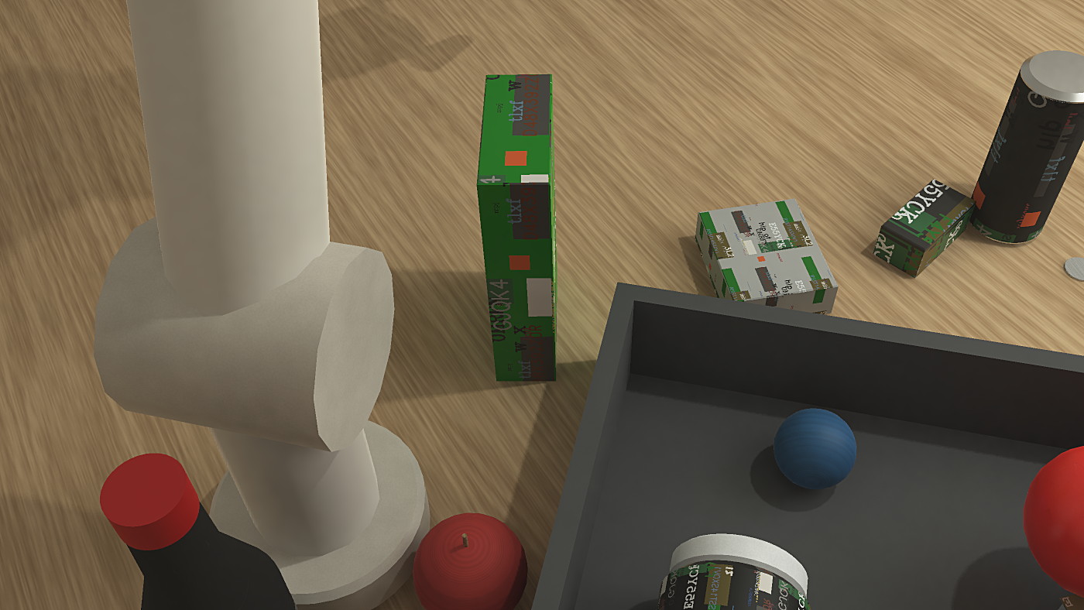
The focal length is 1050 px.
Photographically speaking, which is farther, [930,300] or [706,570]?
[930,300]

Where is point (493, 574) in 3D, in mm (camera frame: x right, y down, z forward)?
(-25, 139, 541)

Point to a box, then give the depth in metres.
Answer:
[519, 224], 0.577 metres

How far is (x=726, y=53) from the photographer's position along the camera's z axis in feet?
3.001

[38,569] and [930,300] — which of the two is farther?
[930,300]

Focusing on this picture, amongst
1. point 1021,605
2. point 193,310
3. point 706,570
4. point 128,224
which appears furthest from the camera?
point 128,224

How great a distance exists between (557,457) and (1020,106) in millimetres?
376

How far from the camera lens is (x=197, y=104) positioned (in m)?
0.389

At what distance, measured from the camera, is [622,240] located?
2.522 feet

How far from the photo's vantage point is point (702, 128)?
2.788 feet

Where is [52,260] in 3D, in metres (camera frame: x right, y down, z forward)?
(-0.360, -0.033, 0.772)

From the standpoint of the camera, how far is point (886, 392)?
25.11 inches

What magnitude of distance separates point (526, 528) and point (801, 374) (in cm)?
19.3

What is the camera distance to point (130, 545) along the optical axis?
374 mm

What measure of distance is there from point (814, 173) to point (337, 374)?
1.592ft

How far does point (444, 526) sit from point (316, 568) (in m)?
0.074

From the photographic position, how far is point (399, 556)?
0.571 m

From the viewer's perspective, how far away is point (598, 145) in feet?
2.754
